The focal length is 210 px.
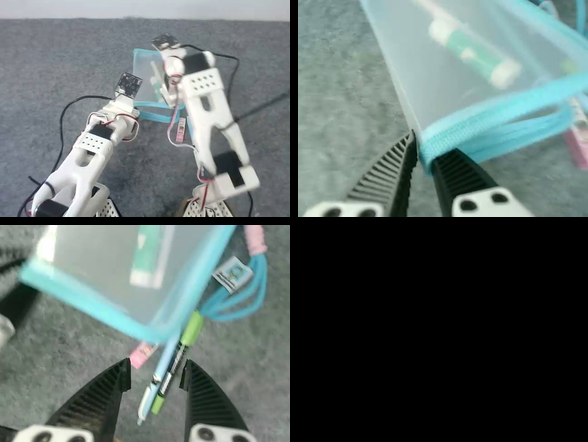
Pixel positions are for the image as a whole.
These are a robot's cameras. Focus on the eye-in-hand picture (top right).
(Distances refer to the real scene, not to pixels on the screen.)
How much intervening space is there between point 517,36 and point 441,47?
6.4 cm

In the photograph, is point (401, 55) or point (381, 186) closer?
point (381, 186)

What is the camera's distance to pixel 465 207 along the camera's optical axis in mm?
71

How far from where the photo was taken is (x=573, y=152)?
0.490 ft

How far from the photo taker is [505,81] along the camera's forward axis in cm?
15.6

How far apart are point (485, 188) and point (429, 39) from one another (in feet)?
0.425

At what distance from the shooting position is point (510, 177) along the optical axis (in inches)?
5.74

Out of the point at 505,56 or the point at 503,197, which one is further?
the point at 505,56

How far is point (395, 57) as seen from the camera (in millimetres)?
170

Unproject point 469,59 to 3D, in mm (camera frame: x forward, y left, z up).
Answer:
(163, -24, 37)

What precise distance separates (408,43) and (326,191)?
13.3cm

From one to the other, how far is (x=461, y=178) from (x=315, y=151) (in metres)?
0.132

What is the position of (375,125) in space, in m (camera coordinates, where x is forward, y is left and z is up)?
(0.166, 0.052, -0.015)

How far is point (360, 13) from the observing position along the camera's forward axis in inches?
7.59

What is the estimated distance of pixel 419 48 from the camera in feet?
0.555

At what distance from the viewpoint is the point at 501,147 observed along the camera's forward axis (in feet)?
0.453

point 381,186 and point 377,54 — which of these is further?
point 377,54

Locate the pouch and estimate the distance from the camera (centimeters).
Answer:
(434, 86), 15.6 centimeters
